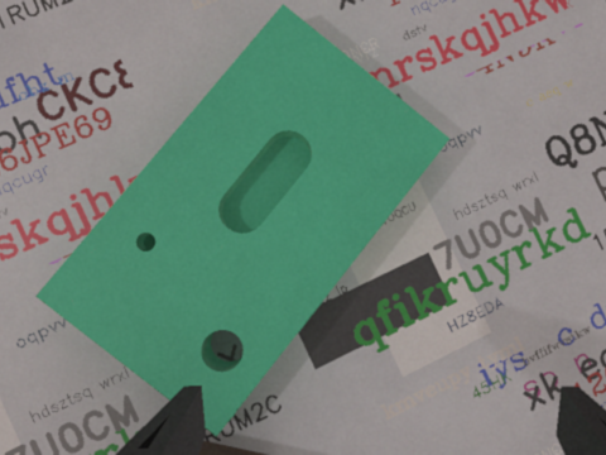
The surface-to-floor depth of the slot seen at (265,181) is 1.3 cm.
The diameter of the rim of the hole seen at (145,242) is 0.8 cm.
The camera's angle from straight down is 3°.
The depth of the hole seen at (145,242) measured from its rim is 1.2 cm.
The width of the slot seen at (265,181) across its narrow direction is 2.1 cm.
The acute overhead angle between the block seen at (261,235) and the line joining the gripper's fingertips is 52°.
